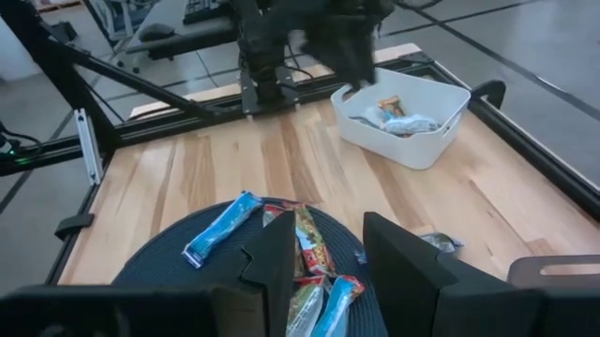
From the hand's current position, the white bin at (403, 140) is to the right.
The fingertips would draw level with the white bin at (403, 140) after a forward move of 350 millimetres.
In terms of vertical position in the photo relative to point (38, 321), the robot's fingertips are further up.
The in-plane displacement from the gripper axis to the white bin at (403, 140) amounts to 143 millimetres right and 63 millimetres down.
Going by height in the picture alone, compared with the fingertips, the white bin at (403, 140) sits higher.
